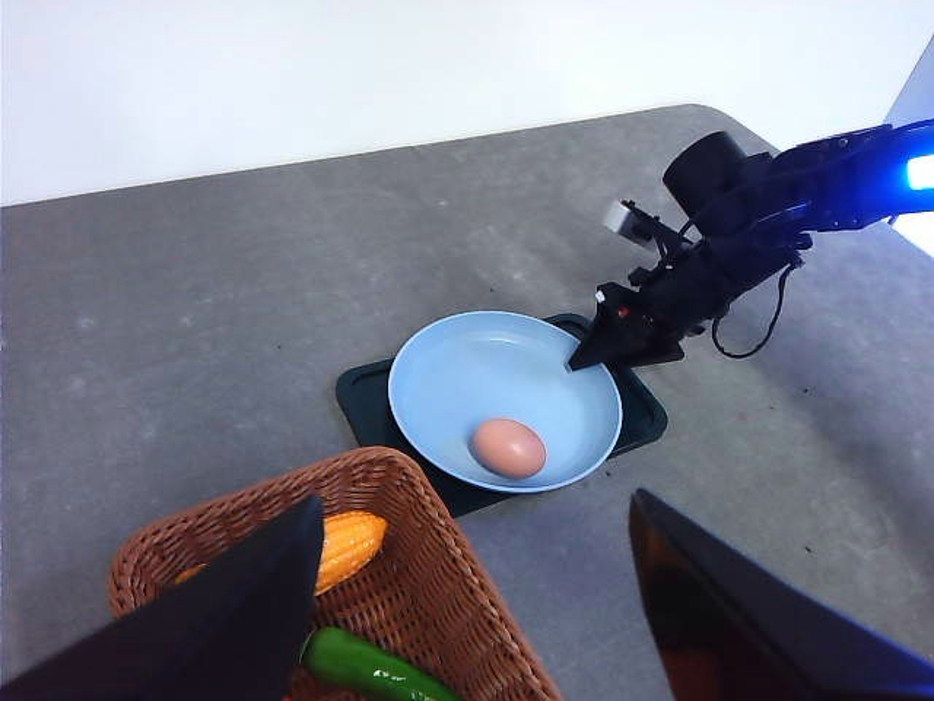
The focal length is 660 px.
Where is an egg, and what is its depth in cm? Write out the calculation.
Pixel: (507, 446)
Edges: (475, 431), (543, 465)
Size in the image = √((543 - 475)² + (465 - 431)²) = 76 px
Real size ≈ 6.1 cm
Distance from the camera = focal length · real size / size in the image = 660 · 6.1 / 76 = 53.0 cm
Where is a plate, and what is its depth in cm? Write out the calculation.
Pixel: (477, 365)
Edges: (402, 350), (609, 453)
Size in the image = √((609 - 402)² + (453 - 350)²) = 231 px
Real size ≈ 20.3 cm
Distance from the camera = focal length · real size / size in the image = 660 · 20.3 / 231 = 58.0 cm
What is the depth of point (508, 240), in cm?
78.7
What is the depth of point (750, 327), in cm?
74.3
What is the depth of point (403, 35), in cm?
79.0
